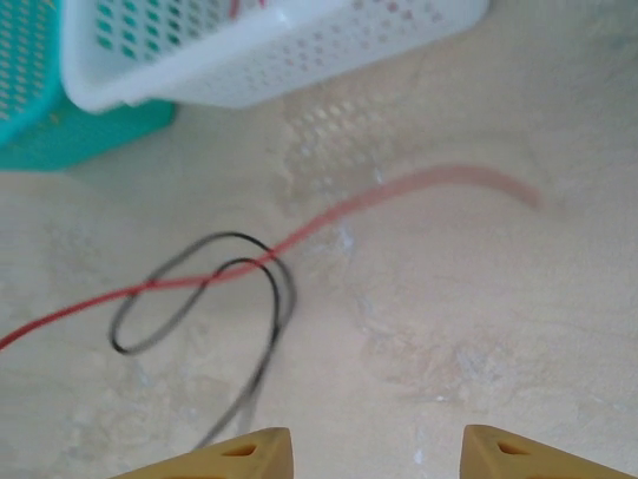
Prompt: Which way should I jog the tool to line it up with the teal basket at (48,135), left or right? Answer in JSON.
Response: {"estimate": "left"}

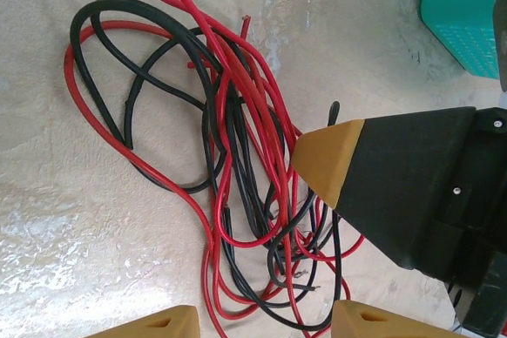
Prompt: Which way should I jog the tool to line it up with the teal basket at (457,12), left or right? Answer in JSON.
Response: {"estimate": "right"}

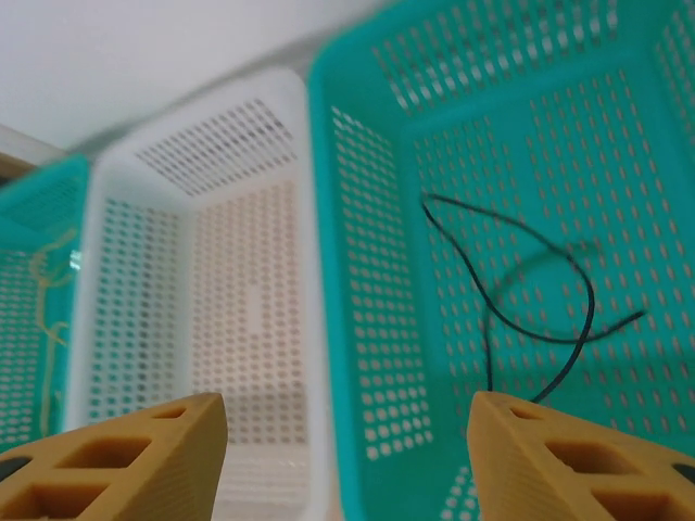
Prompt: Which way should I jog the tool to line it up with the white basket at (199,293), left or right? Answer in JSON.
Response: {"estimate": "left"}

